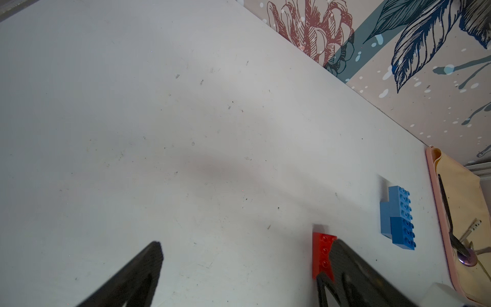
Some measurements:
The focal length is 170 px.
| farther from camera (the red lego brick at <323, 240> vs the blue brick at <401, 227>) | the blue brick |
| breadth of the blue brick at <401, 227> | 3.7 cm |
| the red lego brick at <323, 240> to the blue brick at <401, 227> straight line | 18.5 cm |
